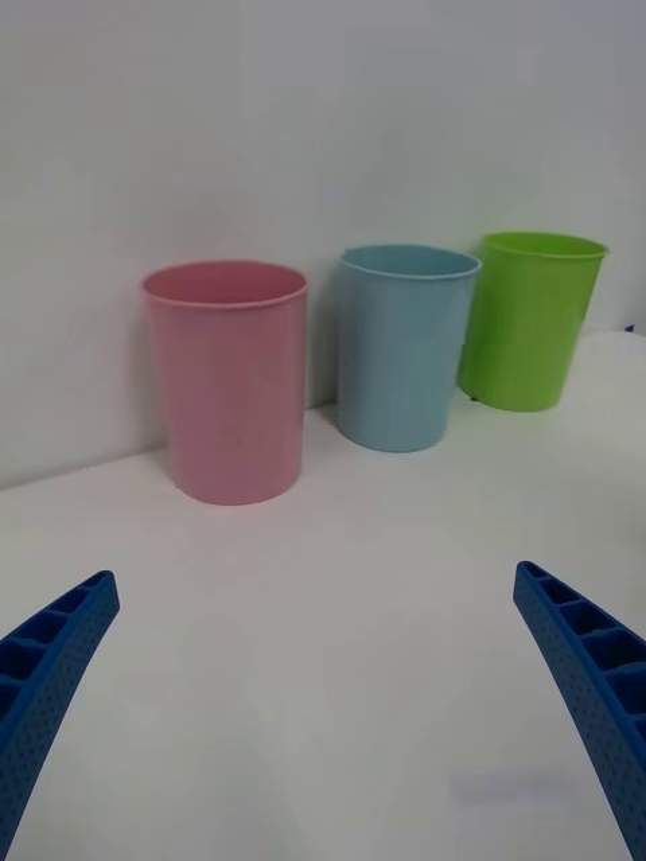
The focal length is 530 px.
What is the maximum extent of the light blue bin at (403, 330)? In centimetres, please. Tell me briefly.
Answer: 27 centimeters end to end.
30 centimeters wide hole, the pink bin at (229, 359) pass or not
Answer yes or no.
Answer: Yes.
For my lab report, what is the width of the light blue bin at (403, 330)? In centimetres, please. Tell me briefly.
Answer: 15 centimeters
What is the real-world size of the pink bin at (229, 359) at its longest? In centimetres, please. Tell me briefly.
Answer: Best guess, 27 centimeters.
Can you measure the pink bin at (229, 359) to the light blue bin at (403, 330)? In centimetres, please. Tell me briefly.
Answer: Around 21 centimeters.
